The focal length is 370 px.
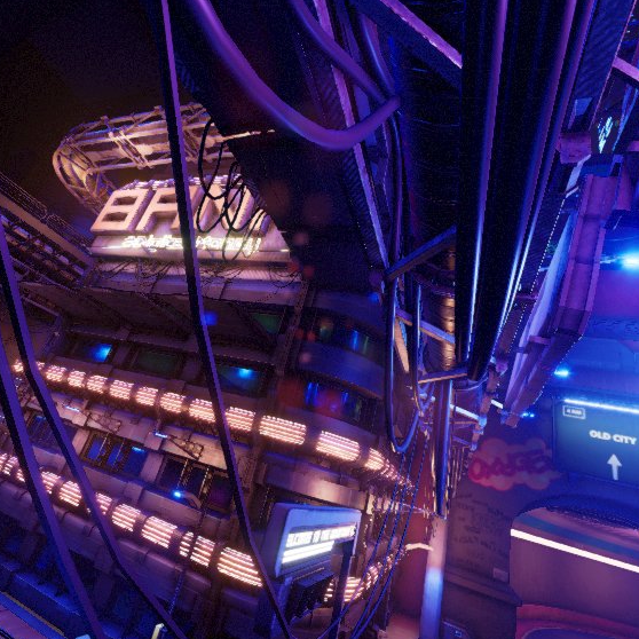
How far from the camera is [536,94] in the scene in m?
1.04

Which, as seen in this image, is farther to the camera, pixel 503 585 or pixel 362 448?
pixel 503 585

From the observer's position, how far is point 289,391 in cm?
1619

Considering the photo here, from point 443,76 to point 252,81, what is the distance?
1.99 metres

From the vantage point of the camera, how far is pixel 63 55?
68.0 m

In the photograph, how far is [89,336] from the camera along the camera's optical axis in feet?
70.2

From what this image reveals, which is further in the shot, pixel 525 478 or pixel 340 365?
pixel 525 478

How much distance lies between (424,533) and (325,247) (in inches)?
1145

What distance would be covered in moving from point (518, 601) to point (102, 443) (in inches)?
1154

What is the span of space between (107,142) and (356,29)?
1124 inches

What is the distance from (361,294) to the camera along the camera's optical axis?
16211 millimetres

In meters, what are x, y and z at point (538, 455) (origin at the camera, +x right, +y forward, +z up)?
(17.57, 30.79, -10.85)

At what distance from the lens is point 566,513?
3721cm

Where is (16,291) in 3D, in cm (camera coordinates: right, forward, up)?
(-86, 100, 8)

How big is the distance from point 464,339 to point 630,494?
35166 mm

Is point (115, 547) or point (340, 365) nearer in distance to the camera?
point (115, 547)

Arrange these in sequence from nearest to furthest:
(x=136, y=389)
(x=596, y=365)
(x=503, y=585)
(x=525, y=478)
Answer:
(x=136, y=389), (x=503, y=585), (x=525, y=478), (x=596, y=365)

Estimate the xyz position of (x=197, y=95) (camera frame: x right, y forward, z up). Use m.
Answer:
(-3.16, 9.11, 5.79)

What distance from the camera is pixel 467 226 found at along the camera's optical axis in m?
1.91

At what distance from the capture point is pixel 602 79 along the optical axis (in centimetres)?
262

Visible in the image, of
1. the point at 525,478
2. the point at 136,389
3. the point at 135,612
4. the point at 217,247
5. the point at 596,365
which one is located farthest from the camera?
the point at 596,365

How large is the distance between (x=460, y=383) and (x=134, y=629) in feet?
49.8

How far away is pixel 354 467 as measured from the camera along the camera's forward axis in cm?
1595
